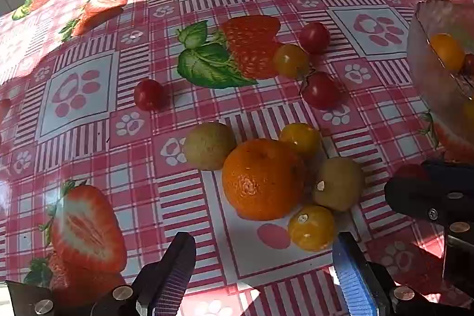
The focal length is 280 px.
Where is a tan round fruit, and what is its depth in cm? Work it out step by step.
Location: (210, 141)
Edges: (194, 167), (222, 124)
Span in the image = sqrt((222 - 194)^2 + (167 - 124)^2) = 51 px
Actual span ≈ 2.6 cm
Distance = focal length * actual span / span in the image = 280 * 2.6 / 51 = 14.3 cm
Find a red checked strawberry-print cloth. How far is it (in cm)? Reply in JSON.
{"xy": [262, 307], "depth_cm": 12.3}
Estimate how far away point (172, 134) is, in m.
0.16
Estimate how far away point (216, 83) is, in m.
0.18
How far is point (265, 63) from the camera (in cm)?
19.0
